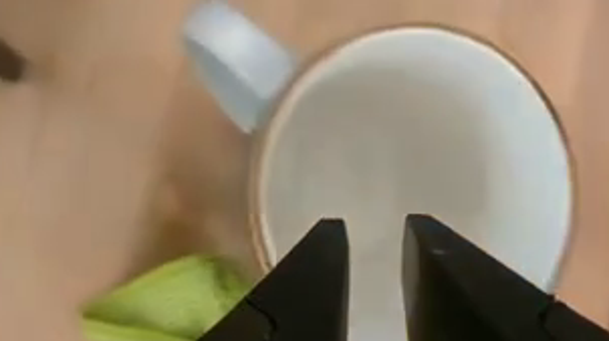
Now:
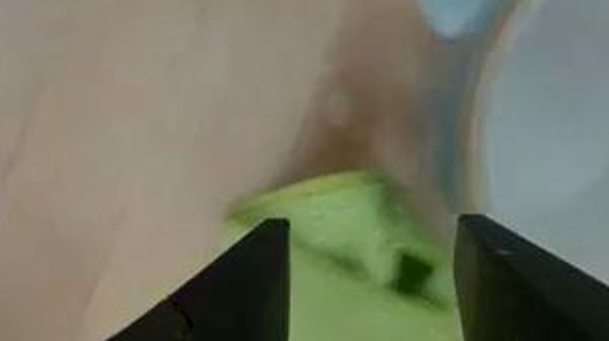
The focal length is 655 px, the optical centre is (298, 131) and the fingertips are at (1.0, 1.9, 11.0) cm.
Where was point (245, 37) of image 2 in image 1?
[78, 155]
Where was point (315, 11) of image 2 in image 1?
[137, 126]
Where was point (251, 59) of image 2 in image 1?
[86, 173]
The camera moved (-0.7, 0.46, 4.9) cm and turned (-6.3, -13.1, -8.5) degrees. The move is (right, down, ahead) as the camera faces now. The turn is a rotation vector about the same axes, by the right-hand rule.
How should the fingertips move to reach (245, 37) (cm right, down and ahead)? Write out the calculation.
In image 1: (78, 155)
Lens distortion: small
With the camera's turn undone = (78, 155) rotated by (6.3, 13.1, 8.5) degrees = (239, 63)
Parallax in y = 63 - 37 = 26 px
Pixels from centre = 63 - 131 = -68 px
Depth = (focal length * move down - pixels from centre * move ahead) / parallax = (655 * 0.46 - (-68) * 4.9) / 26 = (301.3 - (-333.2)) / 26 = 634.5 / 26 = 24.4 cm
Right of the camera = (x - centre x) * depth / focal length = (245 - 298) * 24.4 / 655 = -2.0 cm
Down from the camera = (y - centre y) * depth / focal length = (37 - 131) * 24.4 / 655 = -3.5 cm
From the fingertips = (right, down, depth) - fingertips = (-2.0, -3.5, 24.4) - (1.0, 1.9, 11.0) = (-3.0, -5.4, 13.4) cm
Between the fingers? no
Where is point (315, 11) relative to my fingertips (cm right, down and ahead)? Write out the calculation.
In image 1: (137, 126)
Lens distortion: small
With the camera's turn undone = (137, 126) rotated by (6.3, 13.1, 8.5) degrees = (297, 42)
Parallax in y = 42 - 11 = 31 px
Pixels from centre = 42 - 131 = -89 px
Depth = (focal length * move down - pixels from centre * move ahead) / parallax = (655 * 0.46 - (-89) * 4.9) / 31 = (301.3 - (-436.1)) / 31 = 737.4 / 31 = 23.8 cm
Right of the camera = (x - centre x) * depth / focal length = (315 - 298) * 23.8 / 655 = 0.6 cm
Down from the camera = (y - centre y) * depth / focal length = (11 - 131) * 23.8 / 655 = -4.4 cm
From the fingertips = (right, down, depth) - fingertips = (0.6, -4.4, 23.8) - (1.0, 1.9, 11.0) = (-0.4, -6.3, 12.8) cm
Between the fingers? no
